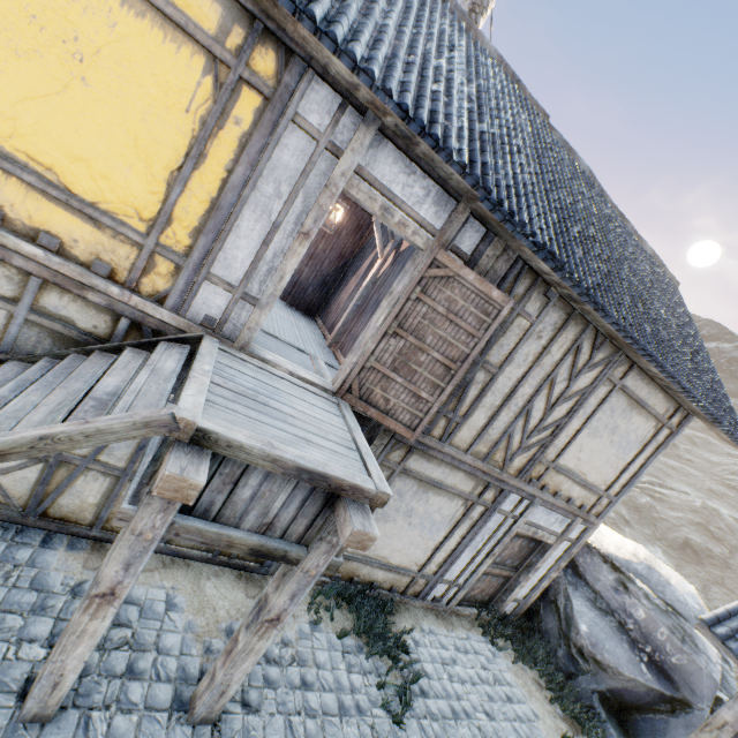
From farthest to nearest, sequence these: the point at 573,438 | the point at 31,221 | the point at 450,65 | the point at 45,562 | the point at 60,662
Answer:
the point at 573,438
the point at 450,65
the point at 45,562
the point at 31,221
the point at 60,662

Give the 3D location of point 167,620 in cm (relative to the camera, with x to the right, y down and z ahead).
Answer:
(-233, 292, 428)

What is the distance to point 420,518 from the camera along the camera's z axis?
6152 mm

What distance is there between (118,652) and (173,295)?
3.68 meters

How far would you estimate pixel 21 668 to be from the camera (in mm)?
3268

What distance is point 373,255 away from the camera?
814 centimetres

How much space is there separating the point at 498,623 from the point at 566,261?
24.1ft

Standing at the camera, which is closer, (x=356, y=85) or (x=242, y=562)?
(x=356, y=85)

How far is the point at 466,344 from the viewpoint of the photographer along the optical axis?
4621 mm

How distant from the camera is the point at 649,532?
31328 millimetres

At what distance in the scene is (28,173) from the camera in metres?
3.15

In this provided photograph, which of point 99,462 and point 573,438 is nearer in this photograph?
point 99,462

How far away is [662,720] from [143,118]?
11.8 meters

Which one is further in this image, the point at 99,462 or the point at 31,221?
the point at 99,462

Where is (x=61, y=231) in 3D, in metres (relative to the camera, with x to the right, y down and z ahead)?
(-2.82, -1.26, 3.39)

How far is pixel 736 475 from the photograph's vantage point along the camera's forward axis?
161 feet

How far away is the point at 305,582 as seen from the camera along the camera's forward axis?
10.8 feet

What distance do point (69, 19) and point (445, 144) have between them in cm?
319

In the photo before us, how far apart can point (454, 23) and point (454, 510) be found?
25.2 feet

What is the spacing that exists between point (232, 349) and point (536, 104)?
23.6ft

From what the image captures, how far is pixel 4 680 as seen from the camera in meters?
3.14

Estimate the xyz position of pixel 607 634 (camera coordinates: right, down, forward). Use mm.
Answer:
(4865, 5430, 7539)

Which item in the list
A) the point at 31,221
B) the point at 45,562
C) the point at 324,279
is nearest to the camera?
the point at 31,221
